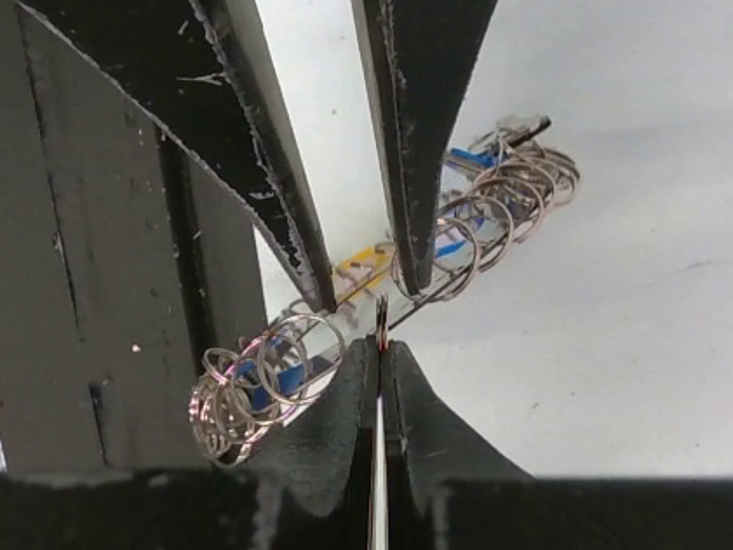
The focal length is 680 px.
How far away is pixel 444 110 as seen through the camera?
0.341ft

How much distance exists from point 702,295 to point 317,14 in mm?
240

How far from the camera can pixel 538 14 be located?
327mm

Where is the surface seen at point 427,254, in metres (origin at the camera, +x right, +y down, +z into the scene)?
(0.012, -0.004, 0.136)

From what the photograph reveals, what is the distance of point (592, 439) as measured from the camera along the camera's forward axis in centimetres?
35.7

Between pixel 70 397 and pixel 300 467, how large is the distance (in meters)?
0.337

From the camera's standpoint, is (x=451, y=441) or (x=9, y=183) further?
(x=9, y=183)

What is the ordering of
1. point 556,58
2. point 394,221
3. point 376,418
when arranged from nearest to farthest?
point 376,418 → point 394,221 → point 556,58

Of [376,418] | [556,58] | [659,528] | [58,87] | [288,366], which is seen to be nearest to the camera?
[659,528]

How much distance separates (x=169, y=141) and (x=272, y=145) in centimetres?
27.1

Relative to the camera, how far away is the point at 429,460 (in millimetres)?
82

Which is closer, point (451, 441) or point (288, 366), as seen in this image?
point (451, 441)

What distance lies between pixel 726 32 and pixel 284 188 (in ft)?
0.972

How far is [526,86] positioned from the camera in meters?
0.333

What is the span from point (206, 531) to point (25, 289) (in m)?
0.380

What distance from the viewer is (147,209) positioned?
1.178ft

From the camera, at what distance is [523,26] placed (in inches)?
12.93

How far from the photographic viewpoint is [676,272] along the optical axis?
340 mm

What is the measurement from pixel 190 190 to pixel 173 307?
0.063 m

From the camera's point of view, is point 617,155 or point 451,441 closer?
point 451,441

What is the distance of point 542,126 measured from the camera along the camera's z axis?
0.334m

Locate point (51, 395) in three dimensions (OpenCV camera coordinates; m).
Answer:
(-0.173, 0.067, 0.378)

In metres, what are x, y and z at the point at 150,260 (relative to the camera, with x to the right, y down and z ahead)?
(-0.114, -0.008, 0.363)
